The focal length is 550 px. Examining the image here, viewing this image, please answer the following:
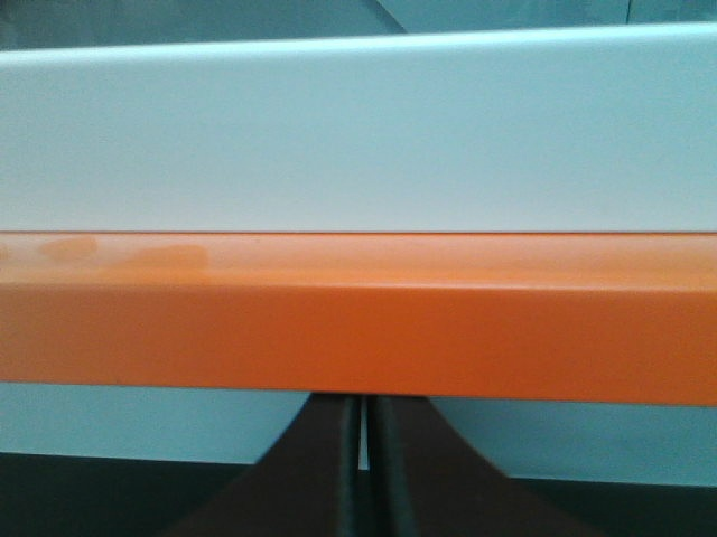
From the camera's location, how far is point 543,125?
9.8 centimetres

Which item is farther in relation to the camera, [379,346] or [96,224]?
[96,224]

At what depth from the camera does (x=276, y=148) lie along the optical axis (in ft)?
0.348

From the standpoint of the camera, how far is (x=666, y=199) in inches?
3.99

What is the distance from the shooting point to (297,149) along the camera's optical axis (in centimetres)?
10.6

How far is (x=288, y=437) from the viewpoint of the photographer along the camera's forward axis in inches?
3.28

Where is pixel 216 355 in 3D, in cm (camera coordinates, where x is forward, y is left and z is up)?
(9.4, 2.4, -1.8)

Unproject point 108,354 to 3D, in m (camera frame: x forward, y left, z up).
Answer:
(0.097, 0.043, -0.018)

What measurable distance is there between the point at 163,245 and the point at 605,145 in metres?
0.085

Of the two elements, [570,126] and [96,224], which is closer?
[570,126]

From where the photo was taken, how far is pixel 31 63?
0.106 metres

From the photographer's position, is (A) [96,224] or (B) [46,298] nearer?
(B) [46,298]

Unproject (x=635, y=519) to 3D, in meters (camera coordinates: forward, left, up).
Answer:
(0.197, -0.099, -0.096)

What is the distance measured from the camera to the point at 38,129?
0.112 m

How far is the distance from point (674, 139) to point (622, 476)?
16.0 centimetres

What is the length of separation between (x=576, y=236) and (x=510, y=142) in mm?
23

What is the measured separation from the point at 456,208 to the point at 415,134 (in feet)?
0.054

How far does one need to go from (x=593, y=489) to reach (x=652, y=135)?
161 mm

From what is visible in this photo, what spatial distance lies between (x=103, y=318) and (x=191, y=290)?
0.056 ft

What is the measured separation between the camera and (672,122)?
95mm

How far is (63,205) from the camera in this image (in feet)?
0.388
